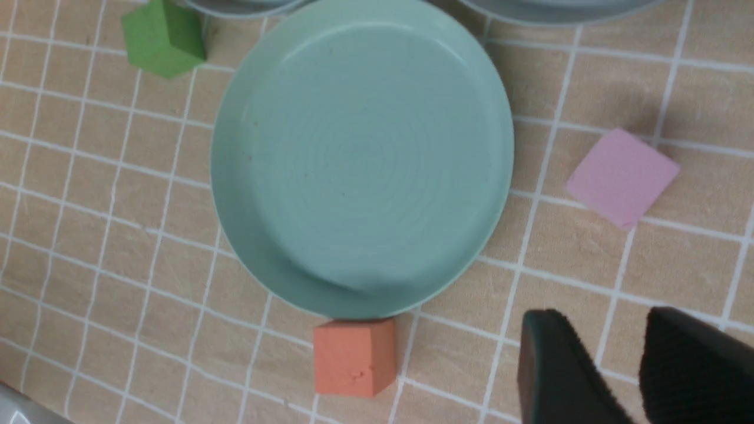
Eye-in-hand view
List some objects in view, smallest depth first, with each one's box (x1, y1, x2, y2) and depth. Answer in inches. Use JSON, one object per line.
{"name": "pink block", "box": [566, 129, 680, 230], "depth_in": 9.3}
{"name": "orange block", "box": [314, 318, 396, 398], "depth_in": 11.0}
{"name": "light green plate", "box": [211, 0, 514, 319], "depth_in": 12.5}
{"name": "green block", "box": [121, 0, 206, 78], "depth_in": 13.2}

